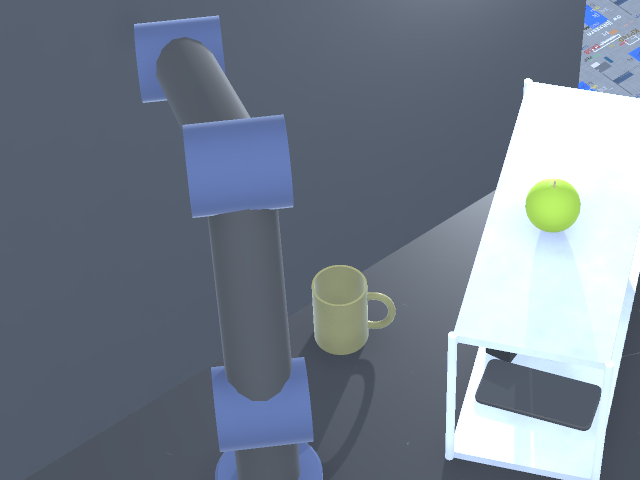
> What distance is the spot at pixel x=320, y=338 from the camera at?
2.39 metres.
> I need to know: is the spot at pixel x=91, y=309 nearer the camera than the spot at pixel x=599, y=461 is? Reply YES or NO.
NO.
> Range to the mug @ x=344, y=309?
2.33 metres.
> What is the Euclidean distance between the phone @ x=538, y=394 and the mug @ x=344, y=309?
0.27 metres.
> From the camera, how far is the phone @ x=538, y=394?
2.31 metres.
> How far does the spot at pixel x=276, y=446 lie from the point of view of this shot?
2.13 metres.
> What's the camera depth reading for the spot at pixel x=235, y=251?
1.98 metres.
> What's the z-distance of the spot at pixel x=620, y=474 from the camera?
2.25 metres.
